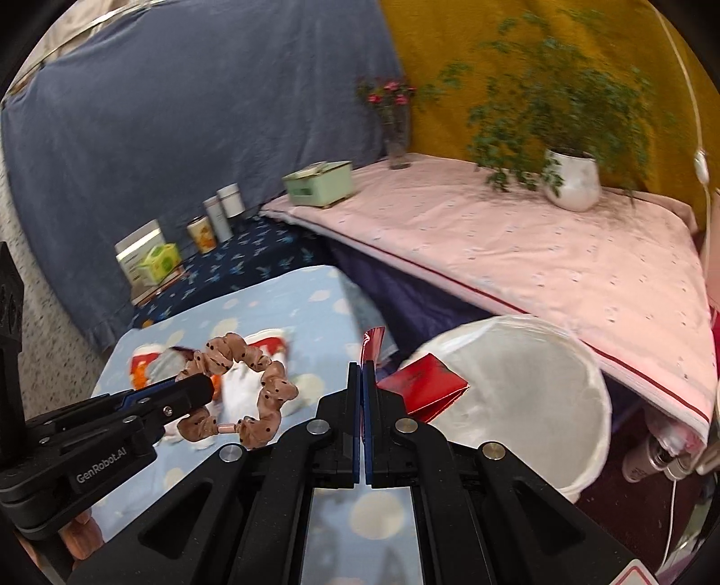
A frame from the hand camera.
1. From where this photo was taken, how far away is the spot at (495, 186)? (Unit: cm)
Approx. 57.7 cm
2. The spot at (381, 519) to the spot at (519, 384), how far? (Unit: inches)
Approx. 11.1 in
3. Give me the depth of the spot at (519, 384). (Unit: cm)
Approx. 35.9 cm
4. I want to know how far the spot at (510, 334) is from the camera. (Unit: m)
Approx. 0.325 m
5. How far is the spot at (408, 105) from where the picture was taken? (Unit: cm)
Approx. 95.8 cm
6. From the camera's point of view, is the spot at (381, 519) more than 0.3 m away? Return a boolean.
False
